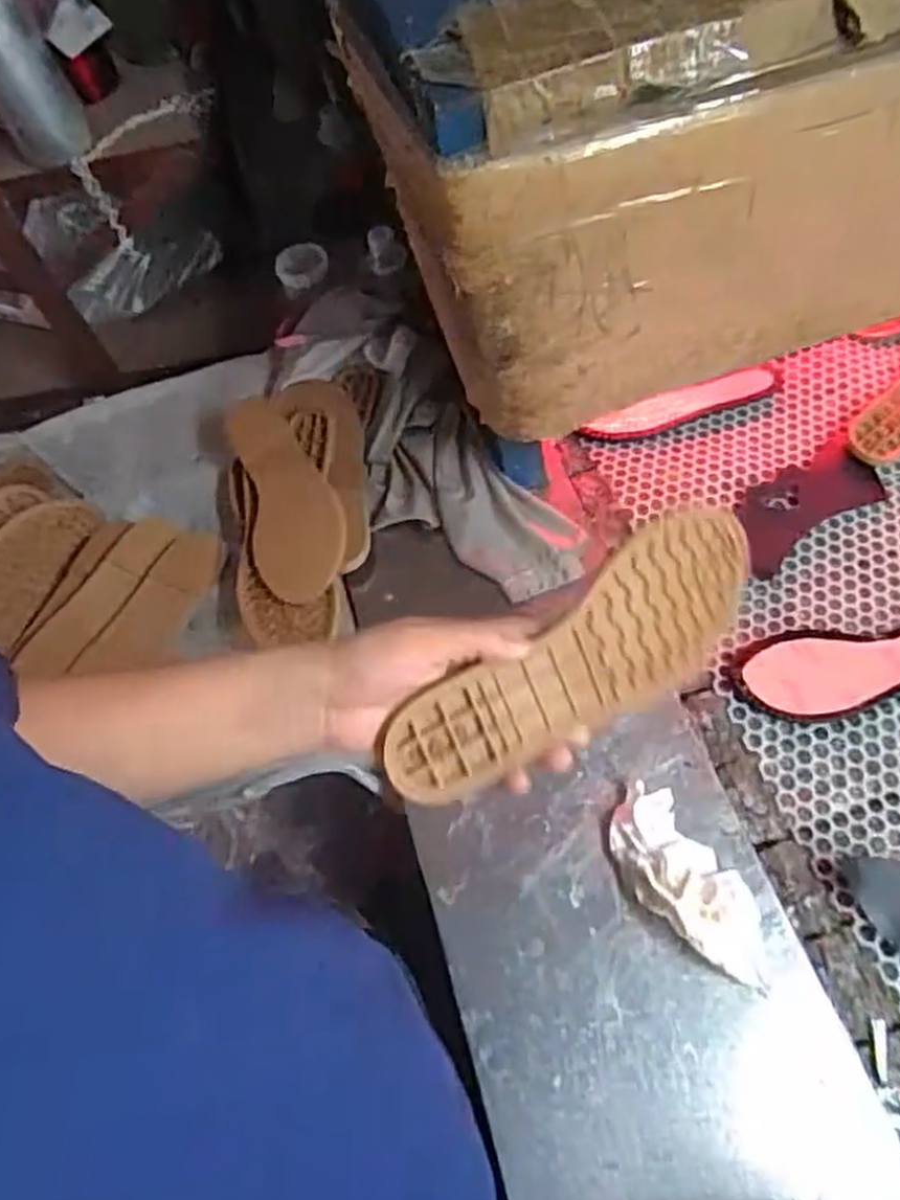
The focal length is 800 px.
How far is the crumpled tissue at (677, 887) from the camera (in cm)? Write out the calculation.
Opposite edges: (614, 807), (767, 990)
True span ≈ 16.9 cm
Apparent span = sqrt((767 - 614)^2 + (990 - 807)^2) = 239 px
Distance from the camera = focal length * true span / apparent span = 800 * 16.9 / 239 = 56.6 cm
